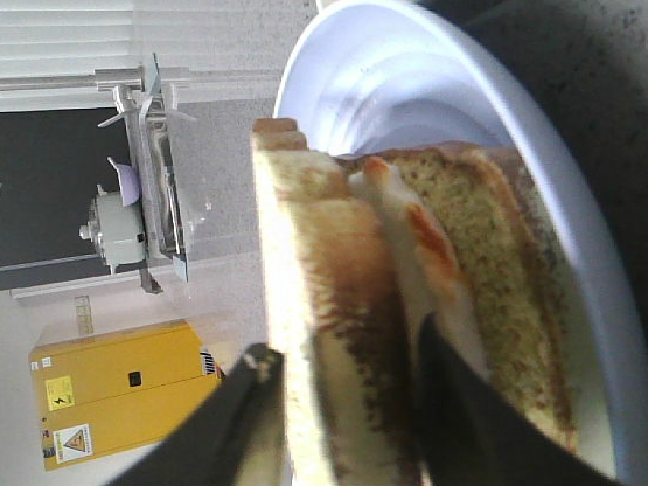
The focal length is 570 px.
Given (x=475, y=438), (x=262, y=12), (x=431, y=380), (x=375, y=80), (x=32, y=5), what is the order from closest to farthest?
(x=475, y=438) → (x=431, y=380) → (x=375, y=80) → (x=262, y=12) → (x=32, y=5)

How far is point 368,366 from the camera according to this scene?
0.317ft

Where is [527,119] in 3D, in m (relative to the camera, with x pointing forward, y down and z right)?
(0.107, -0.023, 0.038)

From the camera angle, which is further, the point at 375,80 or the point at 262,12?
the point at 262,12

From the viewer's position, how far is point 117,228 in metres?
1.768

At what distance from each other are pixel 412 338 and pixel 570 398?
0.033m

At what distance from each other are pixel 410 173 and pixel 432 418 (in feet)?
0.231

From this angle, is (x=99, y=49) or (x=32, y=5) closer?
(x=32, y=5)

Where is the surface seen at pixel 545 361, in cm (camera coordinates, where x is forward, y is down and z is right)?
(11.8, 2.4, 4.5)

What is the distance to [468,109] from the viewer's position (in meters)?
0.161

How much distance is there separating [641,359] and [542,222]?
0.100 feet

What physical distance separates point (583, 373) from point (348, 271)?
53mm

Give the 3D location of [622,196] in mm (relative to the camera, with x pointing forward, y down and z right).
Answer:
(129, -10, 67)

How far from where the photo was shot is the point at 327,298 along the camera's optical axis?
97 mm

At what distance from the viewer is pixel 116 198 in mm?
1785

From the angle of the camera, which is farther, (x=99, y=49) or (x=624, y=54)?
(x=99, y=49)

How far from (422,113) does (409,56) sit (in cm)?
2.0

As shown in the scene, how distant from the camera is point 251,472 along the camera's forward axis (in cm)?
9.7

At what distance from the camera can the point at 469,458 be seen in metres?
0.085

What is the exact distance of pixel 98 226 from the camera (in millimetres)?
1760

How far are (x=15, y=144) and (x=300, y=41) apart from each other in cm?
194.0

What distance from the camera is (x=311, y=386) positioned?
0.097 m

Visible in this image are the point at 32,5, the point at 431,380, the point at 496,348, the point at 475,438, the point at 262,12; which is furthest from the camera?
the point at 32,5
